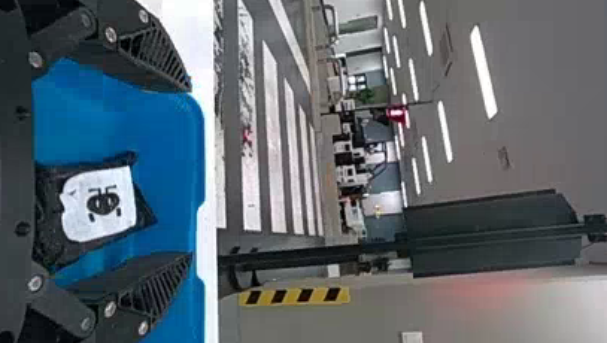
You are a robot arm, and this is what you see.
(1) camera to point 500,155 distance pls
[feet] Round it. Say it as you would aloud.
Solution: thirteen feet
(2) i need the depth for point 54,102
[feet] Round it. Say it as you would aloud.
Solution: one foot
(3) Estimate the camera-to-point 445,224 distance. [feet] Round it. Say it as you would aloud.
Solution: five feet
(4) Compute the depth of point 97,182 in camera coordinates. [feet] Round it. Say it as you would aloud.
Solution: one foot
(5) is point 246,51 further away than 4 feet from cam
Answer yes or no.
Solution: yes
